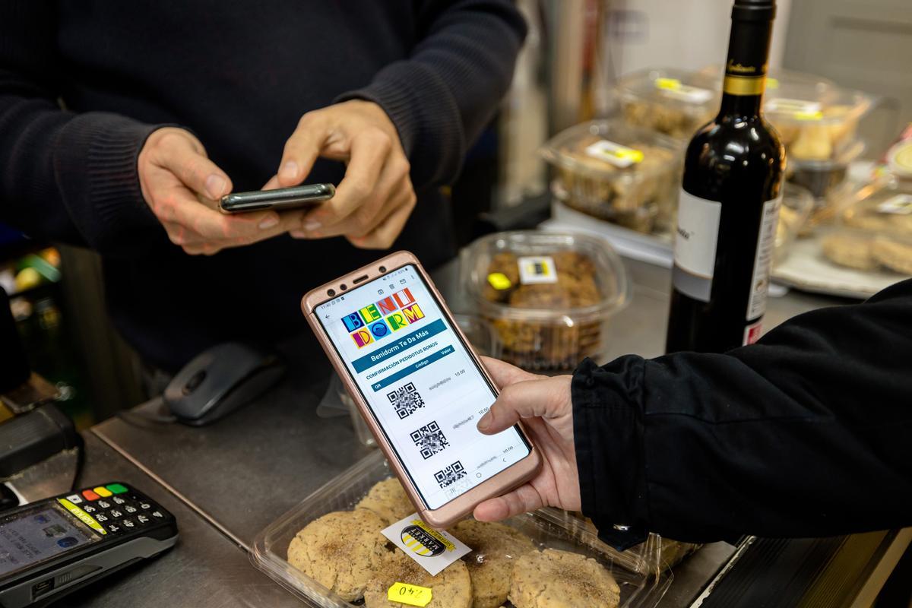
How do the cookie at <340, 551> and point <821, 289> compare, which is closer to the camera? Tell me briefly.
=> Should be the cookie at <340, 551>.
How far back from the lens is the pink smartphone at <419, 385>? Tell me briefly.
=> Estimated at 73.4 centimeters.
From the camera's point of view, which is nearer: the dark smartphone at <277, 199> or the computer mouse? Answer in a sentence.
=> The dark smartphone is nearer the lens.
what is distance of the clear plastic container at <550, 300> to the camera
Tell me briefly.
=> Close to 92.9 centimeters.
